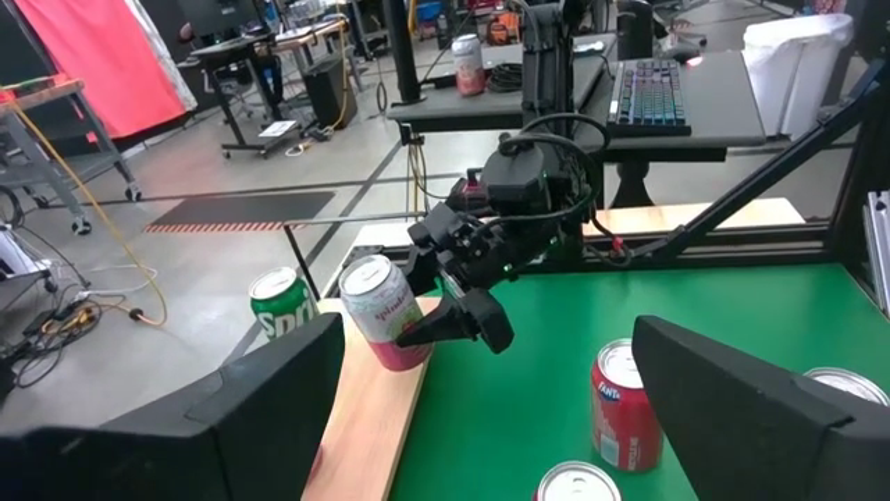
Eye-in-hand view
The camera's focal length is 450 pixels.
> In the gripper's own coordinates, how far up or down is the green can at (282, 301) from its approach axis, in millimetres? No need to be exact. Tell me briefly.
The gripper should go 161 mm down.
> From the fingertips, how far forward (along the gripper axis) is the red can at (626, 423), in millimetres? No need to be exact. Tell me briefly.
Roughly 213 mm ahead of the tips.
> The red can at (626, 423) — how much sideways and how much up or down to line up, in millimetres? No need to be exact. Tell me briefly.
I'd say 140 mm to the right and 209 mm down.
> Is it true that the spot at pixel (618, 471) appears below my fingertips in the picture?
Yes.
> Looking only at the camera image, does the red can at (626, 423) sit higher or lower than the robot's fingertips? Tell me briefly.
The red can at (626, 423) is lower in the camera image.
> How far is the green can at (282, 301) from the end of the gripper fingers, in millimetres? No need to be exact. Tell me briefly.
The gap is 429 mm.
